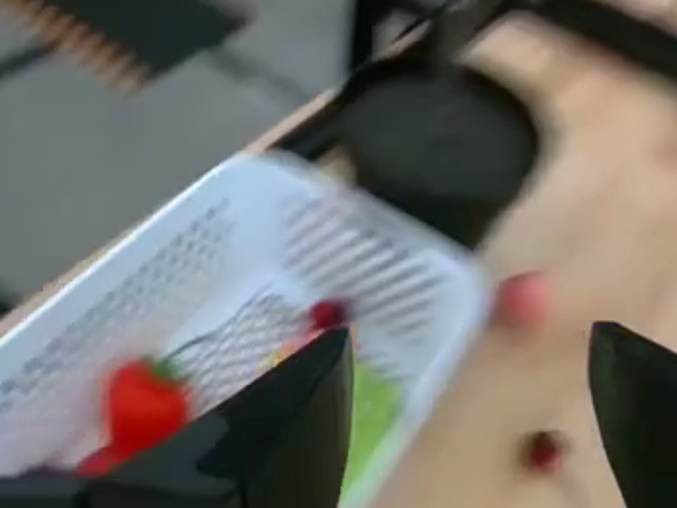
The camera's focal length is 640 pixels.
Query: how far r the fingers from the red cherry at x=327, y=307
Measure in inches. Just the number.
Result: 9.7
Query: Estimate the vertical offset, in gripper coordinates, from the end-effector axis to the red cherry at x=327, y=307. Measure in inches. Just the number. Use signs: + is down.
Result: 3.8
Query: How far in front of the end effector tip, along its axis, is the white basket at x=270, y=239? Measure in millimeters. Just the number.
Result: 240
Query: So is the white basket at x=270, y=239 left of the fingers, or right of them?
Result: left
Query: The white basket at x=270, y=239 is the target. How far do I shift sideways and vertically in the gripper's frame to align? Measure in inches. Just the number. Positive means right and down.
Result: -3.5, 2.6
